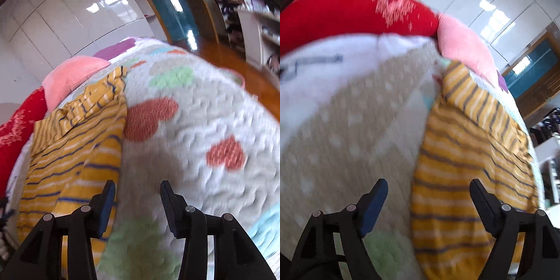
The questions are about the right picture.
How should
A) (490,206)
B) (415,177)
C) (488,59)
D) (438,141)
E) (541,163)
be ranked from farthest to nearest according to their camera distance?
(541,163)
(488,59)
(438,141)
(415,177)
(490,206)

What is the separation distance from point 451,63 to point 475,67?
0.306 meters

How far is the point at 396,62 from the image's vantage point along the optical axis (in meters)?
0.275

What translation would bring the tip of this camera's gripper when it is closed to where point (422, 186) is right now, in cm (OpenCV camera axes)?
(-0.6, 1.4, 1.9)

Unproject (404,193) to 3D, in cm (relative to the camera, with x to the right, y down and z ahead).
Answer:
(-1.8, 6.0, 14.1)

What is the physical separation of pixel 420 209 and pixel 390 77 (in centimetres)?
22.6

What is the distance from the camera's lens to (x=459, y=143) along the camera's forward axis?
0.207m

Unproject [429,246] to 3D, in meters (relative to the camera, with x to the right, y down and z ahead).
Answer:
(0.009, 0.114, 0.109)

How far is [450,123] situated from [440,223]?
0.526 ft

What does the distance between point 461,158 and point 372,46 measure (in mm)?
342

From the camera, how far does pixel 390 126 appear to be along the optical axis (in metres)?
0.175

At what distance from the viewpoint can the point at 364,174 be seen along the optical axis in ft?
0.423

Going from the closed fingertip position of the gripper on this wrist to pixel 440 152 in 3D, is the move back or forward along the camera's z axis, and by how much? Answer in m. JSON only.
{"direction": "forward", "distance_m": 0.054}

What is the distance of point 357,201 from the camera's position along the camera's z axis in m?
0.111

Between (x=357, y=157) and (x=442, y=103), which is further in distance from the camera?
(x=442, y=103)

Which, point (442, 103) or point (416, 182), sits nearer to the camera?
point (416, 182)

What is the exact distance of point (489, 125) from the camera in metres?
0.294

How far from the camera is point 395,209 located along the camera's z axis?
0.415ft

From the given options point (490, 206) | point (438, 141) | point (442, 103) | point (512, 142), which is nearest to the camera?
point (490, 206)

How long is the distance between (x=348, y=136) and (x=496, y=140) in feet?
1.002

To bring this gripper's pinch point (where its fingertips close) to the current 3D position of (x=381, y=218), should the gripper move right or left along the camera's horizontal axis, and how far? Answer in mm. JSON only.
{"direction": "left", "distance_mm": 49}

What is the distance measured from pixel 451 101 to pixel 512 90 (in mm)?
3384

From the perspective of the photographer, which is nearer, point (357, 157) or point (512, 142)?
point (357, 157)

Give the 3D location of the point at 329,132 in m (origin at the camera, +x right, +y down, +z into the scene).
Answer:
(-0.107, -0.010, 0.129)

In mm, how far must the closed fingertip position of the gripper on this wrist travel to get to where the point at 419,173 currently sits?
31

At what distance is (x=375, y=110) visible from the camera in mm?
176

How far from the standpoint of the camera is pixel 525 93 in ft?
7.406
